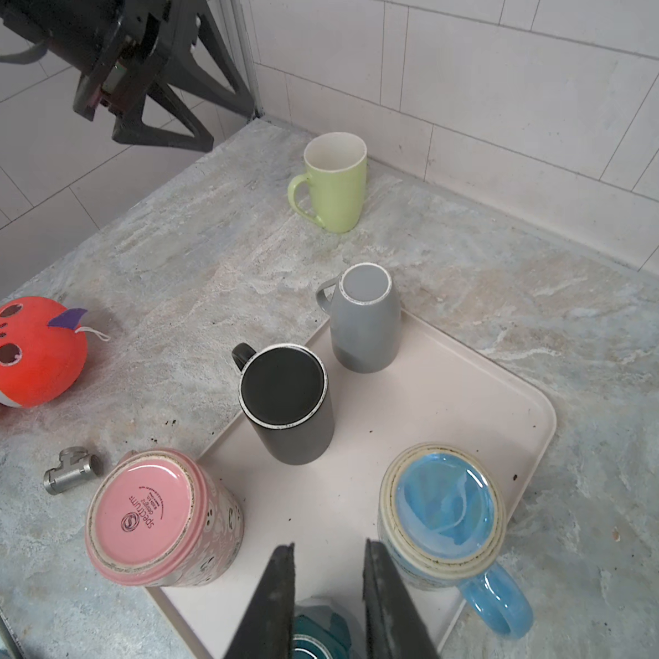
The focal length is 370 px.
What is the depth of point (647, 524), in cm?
33.9
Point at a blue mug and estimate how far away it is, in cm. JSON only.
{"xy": [442, 514], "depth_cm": 24.6}
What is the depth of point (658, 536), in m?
0.334
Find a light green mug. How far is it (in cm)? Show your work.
Location: (334, 154)
Edges: (307, 167), (365, 193)
Apparent size = sqrt((365 - 307)**2 + (193 - 167)**2) = 64 px
Actual size ~ 8.6 cm
Depth = focal length * actual size / apparent size = 370 * 8.6 / 64 = 49.7 cm
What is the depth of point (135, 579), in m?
0.244
